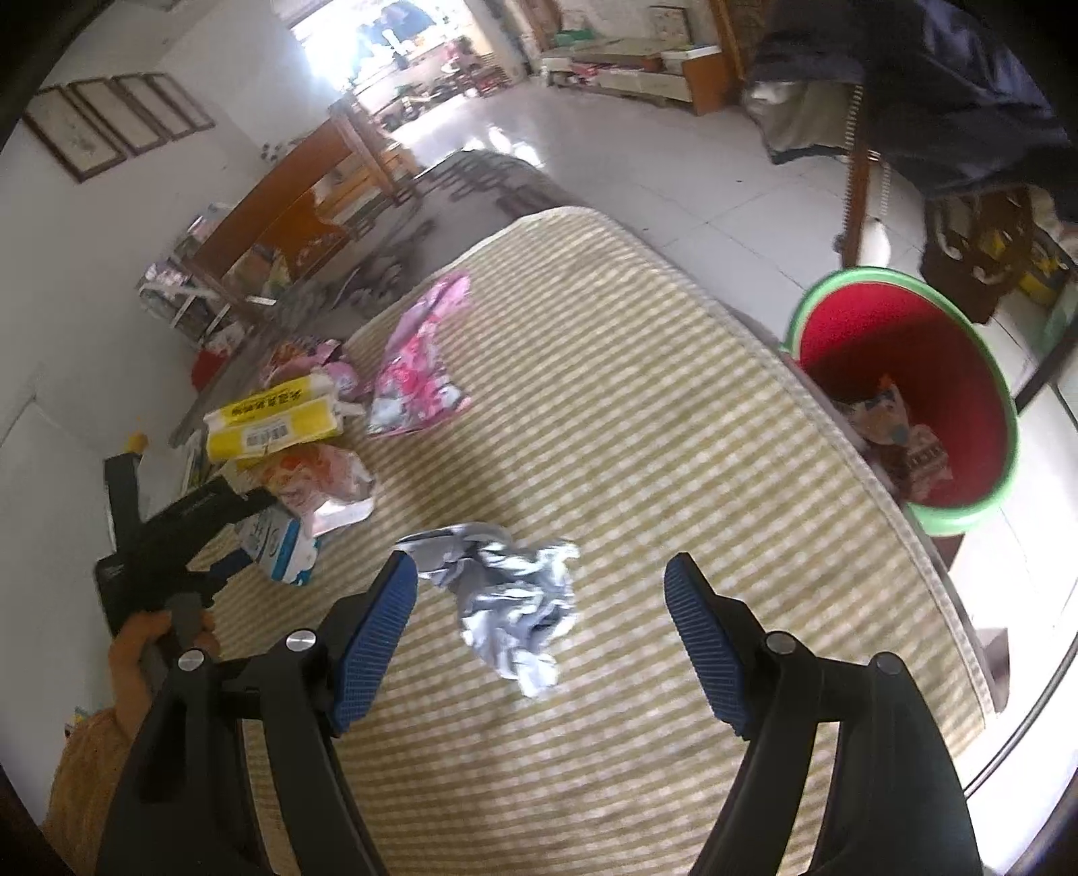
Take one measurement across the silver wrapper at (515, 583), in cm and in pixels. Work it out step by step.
Real span ≈ 5.9 cm
Opposite edges: (459, 625), (571, 542)
Span in pixels = √((571 − 459)² + (625 − 542)²) = 139 px
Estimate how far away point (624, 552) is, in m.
0.20
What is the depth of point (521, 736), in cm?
17.9
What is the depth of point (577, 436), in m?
0.24
